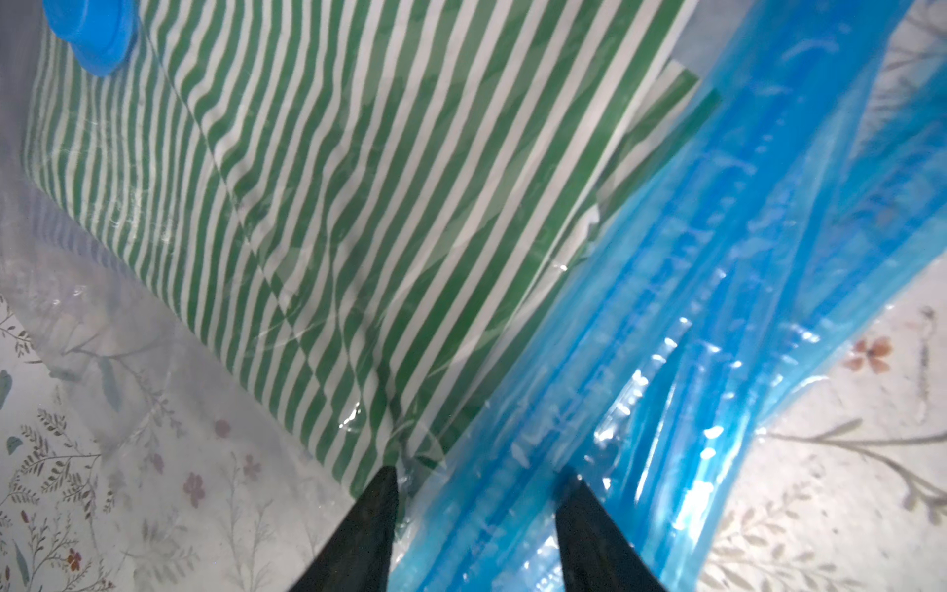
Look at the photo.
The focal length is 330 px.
sideways move to the blue valve at (x=93, y=31) - 5.9 inches left
Wrist-cam up/down from the gripper's centerline toward the blue valve at (x=93, y=31) - Up
approach-axis distance from the gripper tips to the blue valve at (x=93, y=31) - 3.8 inches
